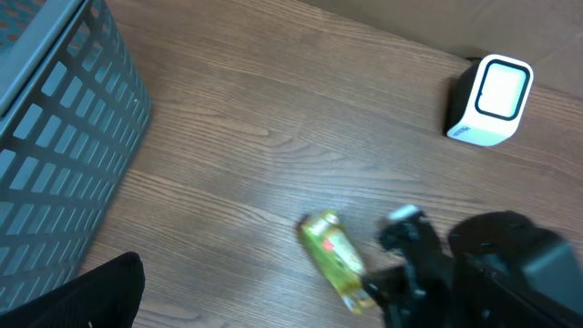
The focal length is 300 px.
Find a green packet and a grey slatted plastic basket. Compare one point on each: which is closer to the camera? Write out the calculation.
Green packet: pixel (324, 240), depth ~ 40.3 cm
Grey slatted plastic basket: pixel (76, 112), depth ~ 25.6 cm
Compare the depths: 25.6 < 40.3
Closer to the camera: grey slatted plastic basket
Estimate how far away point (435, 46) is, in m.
0.544
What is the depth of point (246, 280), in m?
0.421
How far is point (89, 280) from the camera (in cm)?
7.2
